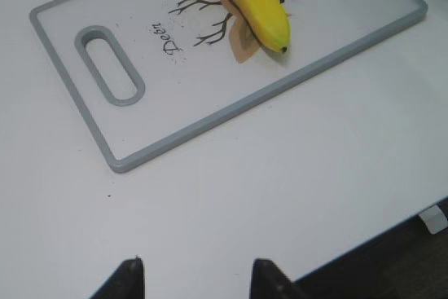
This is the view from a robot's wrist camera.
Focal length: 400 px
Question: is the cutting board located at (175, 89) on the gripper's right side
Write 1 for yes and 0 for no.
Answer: 0

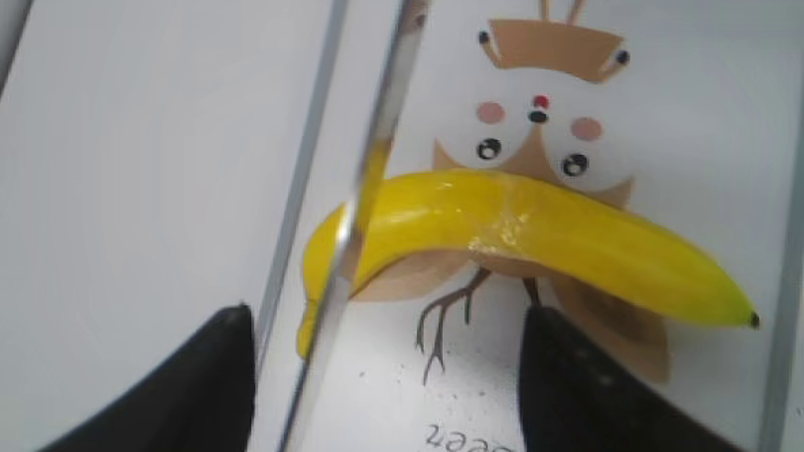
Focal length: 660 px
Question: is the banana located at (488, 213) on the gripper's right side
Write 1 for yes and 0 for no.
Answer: 1

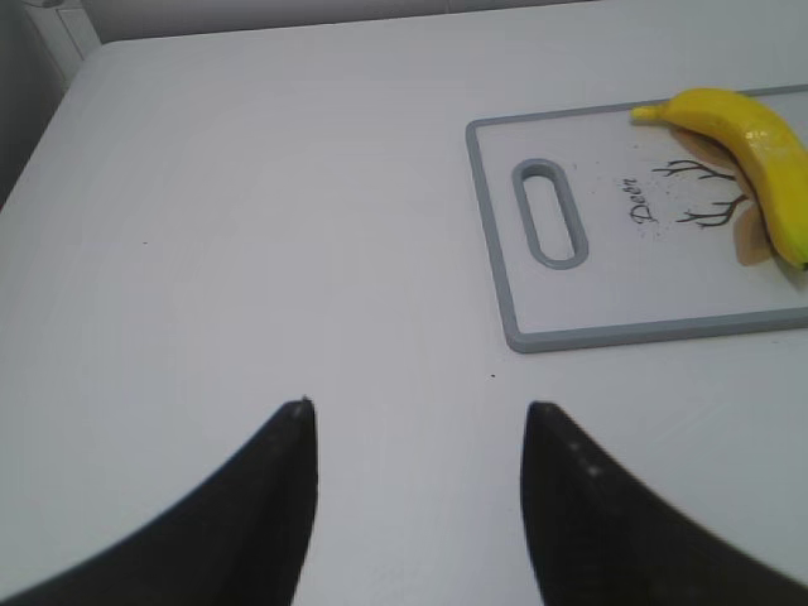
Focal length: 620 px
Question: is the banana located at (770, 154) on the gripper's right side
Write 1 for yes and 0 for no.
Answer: 1

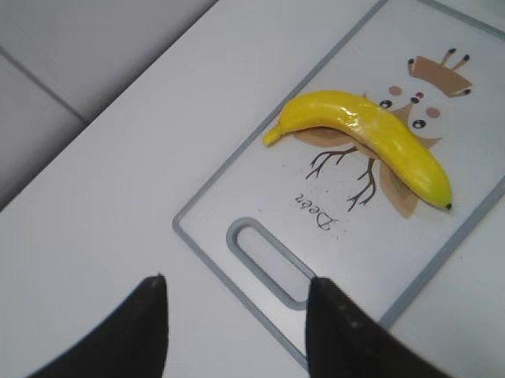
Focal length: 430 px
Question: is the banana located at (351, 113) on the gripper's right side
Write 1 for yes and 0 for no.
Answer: 1

